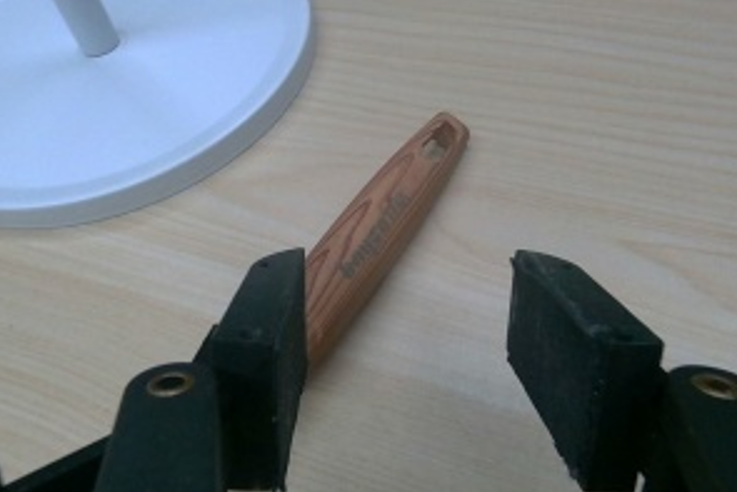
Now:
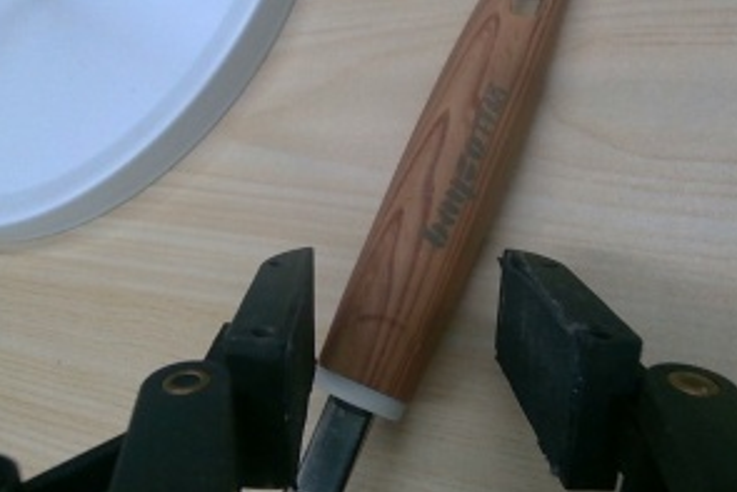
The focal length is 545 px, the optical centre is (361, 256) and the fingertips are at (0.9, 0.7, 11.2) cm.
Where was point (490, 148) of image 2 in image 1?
[392, 228]
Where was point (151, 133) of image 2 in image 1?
[152, 171]
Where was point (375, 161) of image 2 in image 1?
[312, 228]
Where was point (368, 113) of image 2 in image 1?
[314, 198]
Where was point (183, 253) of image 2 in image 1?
[149, 262]
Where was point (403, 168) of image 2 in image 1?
[335, 226]
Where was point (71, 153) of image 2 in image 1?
[78, 171]
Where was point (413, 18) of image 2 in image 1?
[359, 148]
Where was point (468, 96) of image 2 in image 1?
[385, 194]
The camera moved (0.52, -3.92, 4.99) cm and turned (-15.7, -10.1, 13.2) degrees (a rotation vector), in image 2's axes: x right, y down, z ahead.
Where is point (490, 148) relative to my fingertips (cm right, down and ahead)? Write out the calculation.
Match in image 1: (392, 228)
Lens distortion: small
With the camera's turn undone = (392, 228) rotated by (15.7, 10.1, -13.2) degrees = (469, 52)
Disparity in y = 52 - 148 = -96 px
Pixels from centre = 52 - 256 = -204 px
Depth = (focal length · move down - pixels from centre · move ahead) / disparity = (545 · (-3.92) - (-204) · 4.99) / (-96) = (-2136.4 - (-1017.96)) / (-96) = -1118.44 / (-96) = 11.7 cm
Right of the camera = (x - centre x) · depth / focal length = (490 - 361) · 11.7 / 545 = 2.8 cm
Down from the camera = (y - centre y) · depth / focal length = (148 - 256) · 11.7 / 545 = -2.3 cm
Offset = (right, down, depth) - fingertips = (2.8, -2.3, 11.7) - (0.9, 0.7, 11.2) = (1.9, -3.0, 0.5) cm
If I closed now, would that point be between the fingertips? no
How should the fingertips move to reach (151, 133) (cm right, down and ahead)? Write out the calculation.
Match in image 1: (152, 171)
Lens distortion: small
With the camera's turn undone = (152, 171) rotated by (15.7, 10.1, -13.2) degrees = (214, 59)
Disparity in y = 59 - 133 = -74 px
Pixels from centre = 59 - 256 = -197 px
Depth = (focal length · move down - pixels from centre · move ahead) / disparity = (545 · (-3.92) - (-197) · 4.99) / (-74) = (-2136.4 - (-983.03)) / (-74) = -1153.37 / (-74) = 15.6 cm
Right of the camera = (x - centre x) · depth / focal length = (151 - 361) · 15.6 / 545 = -6.0 cm
Down from the camera = (y - centre y) · depth / focal length = (133 - 256) · 15.6 / 545 = -3.5 cm
Offset = (right, down, depth) - fingertips = (-6.0, -3.5, 15.6) - (0.9, 0.7, 11.2) = (-6.9, -4.2, 4.4) cm
If I closed now, would that point be between the fingertips? no
